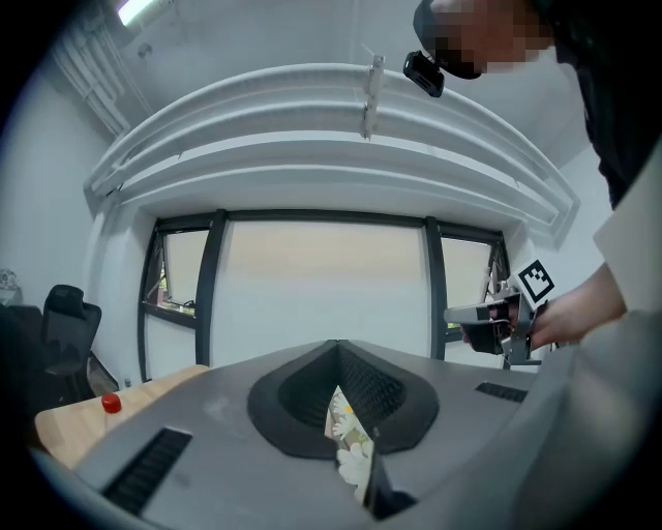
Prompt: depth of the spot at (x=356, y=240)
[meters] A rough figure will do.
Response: 1.09

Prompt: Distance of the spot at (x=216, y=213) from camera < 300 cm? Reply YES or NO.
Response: YES

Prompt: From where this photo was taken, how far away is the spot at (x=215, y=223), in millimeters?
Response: 1034

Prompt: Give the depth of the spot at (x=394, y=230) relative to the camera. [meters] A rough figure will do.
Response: 1.12

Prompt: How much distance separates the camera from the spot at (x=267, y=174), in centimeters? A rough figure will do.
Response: 83

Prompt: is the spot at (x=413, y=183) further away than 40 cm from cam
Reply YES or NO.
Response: YES

